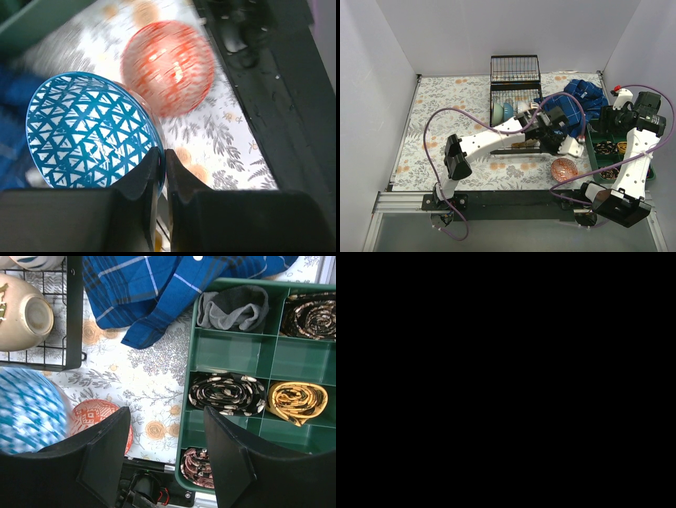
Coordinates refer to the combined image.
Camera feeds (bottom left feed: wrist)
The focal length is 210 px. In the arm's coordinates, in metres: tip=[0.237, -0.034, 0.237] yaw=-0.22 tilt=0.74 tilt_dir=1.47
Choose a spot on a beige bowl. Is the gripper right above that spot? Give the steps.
Beige bowl: at (24, 316)
Going straight down, the gripper lands at: (182, 377)
Offset right in the picture ≈ -0.215 m
Offset up in the picture ≈ 0.092 m
Picture right, in the arm's axes = (cos(yaw), sin(yaw)) = (cos(-0.22), sin(-0.22)) = (0.976, -0.218)
Picture up, in the arm's axes = (-sin(yaw), cos(yaw)) = (0.218, 0.976)
Move = offset right × picture right + offset up × picture up = -0.215 × (0.976, -0.218) + 0.092 × (0.218, 0.976) = (-0.190, 0.137) m
Target = tip + move = (0.237, -0.034) + (-0.190, 0.137) = (0.047, 0.103) m
Distance to move = √((-0.190)² + 0.137²) = 0.234 m
Lined up (within 0.02 m)? 0.234 ≥ 0.02, so no
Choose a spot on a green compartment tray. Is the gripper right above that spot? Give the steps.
Green compartment tray: at (233, 350)
Going straight down, the gripper lands at: (182, 377)
Offset right in the picture ≈ 0.086 m
Offset up in the picture ≈ 0.047 m
Picture right, in the arm's axes = (cos(yaw), sin(yaw)) = (cos(-0.22), sin(-0.22)) = (0.976, -0.218)
Picture up, in the arm's axes = (-sin(yaw), cos(yaw)) = (0.218, 0.976)
Move = offset right × picture right + offset up × picture up = 0.086 × (0.976, -0.218) + 0.047 × (0.218, 0.976) = (0.094, 0.027) m
Target = tip + move = (0.237, -0.034) + (0.094, 0.027) = (0.331, -0.007) m
Distance to move = √(0.094² + 0.027²) = 0.098 m
Lined up (within 0.02 m)? 0.098 ≥ 0.02, so no
